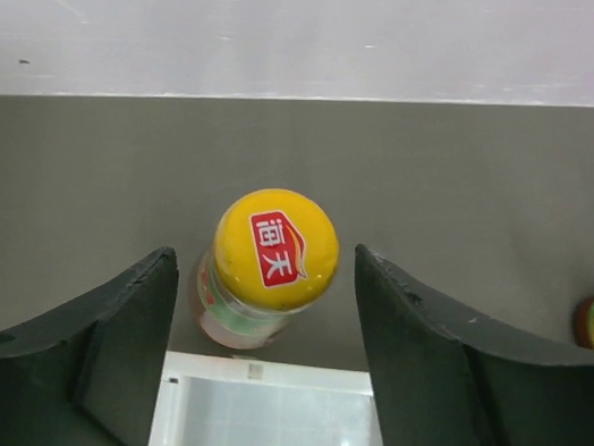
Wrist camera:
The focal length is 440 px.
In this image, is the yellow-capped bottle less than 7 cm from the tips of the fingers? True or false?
true

